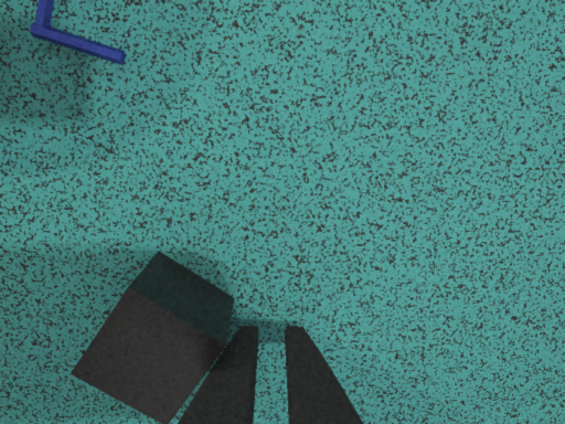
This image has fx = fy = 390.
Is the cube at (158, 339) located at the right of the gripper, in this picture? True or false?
false
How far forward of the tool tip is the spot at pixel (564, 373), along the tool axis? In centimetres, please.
about 0.5 cm
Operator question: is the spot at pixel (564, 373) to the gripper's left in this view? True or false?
false
